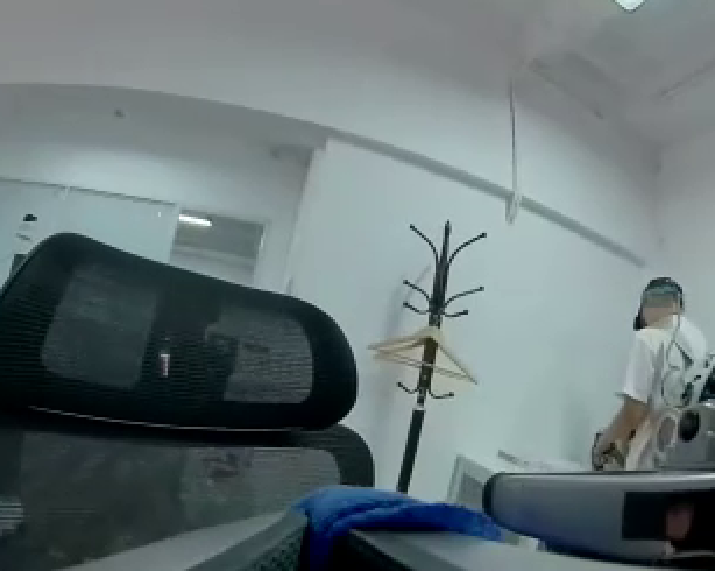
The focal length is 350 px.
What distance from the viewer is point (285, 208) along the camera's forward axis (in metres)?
3.55

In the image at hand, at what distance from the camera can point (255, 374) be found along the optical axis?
34.9cm

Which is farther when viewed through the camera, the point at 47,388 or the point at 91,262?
the point at 91,262

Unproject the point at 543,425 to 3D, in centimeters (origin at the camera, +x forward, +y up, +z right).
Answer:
(178.5, -75.1, 106.8)

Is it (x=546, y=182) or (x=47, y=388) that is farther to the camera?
(x=546, y=182)

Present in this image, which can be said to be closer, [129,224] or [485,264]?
[485,264]

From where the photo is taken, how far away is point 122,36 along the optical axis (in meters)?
1.45

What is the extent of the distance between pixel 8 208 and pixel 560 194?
16.042 ft

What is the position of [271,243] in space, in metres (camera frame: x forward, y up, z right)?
(3.451, 0.431, -0.849)

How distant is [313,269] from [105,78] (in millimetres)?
1416

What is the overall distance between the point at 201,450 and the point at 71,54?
7.185 ft

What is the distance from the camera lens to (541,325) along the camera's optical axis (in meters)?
1.86

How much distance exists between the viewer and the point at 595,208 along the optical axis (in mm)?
2089

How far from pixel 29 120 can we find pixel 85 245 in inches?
173.07

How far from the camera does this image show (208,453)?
30.4cm

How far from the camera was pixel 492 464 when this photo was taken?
57.41 inches

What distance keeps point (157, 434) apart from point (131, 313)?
11.5cm

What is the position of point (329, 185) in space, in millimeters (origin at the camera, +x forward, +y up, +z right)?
(1645, 472, -125)

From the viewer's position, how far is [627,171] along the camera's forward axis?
7.455 ft

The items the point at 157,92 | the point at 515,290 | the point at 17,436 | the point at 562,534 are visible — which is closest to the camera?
the point at 562,534

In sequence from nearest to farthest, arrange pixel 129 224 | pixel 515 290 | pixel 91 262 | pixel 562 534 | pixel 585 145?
pixel 562 534, pixel 91 262, pixel 515 290, pixel 585 145, pixel 129 224

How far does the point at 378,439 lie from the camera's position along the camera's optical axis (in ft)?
4.87

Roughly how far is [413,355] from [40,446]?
135.1 cm
